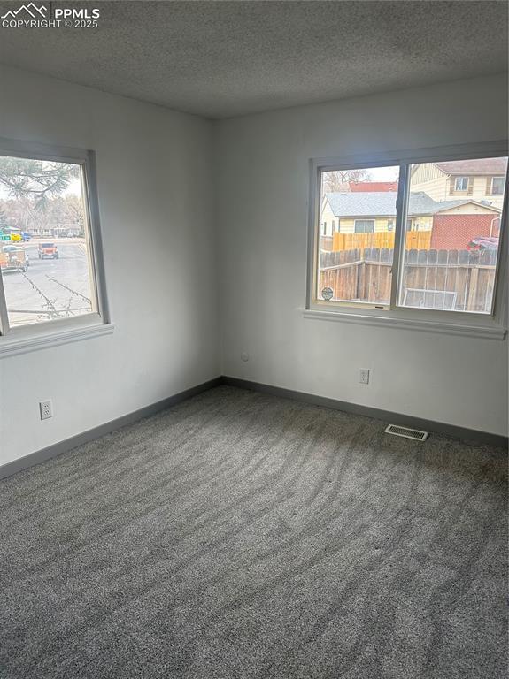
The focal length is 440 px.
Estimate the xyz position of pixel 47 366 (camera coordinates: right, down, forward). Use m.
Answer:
(-1.40, 0.18, 2.98)

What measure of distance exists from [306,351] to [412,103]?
6.72 ft

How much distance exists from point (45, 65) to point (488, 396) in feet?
11.6

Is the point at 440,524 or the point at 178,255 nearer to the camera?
the point at 440,524

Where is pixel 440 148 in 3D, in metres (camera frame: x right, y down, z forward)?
(1.27, -1.31, 3.01)

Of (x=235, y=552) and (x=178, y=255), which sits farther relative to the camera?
(x=178, y=255)

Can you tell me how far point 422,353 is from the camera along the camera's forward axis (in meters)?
3.36

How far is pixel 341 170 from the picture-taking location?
3467 millimetres

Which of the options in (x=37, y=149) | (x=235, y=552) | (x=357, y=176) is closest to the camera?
(x=235, y=552)

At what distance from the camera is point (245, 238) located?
404 cm

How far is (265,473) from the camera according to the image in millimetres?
2900

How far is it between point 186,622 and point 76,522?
0.94 metres

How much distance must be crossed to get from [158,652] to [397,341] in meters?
2.59

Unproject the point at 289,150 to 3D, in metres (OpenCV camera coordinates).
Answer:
(0.28, -1.56, 3.62)

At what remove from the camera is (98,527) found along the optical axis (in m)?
2.39

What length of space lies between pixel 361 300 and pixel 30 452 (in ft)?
8.84

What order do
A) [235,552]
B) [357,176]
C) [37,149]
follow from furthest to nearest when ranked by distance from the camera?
[357,176] > [37,149] > [235,552]

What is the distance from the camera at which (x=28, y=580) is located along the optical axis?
2039 millimetres

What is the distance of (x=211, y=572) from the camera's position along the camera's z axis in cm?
208

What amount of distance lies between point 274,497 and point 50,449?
5.28ft

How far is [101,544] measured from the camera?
2264 millimetres

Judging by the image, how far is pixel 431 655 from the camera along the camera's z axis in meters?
1.68

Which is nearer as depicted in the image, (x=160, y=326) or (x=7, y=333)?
(x=7, y=333)
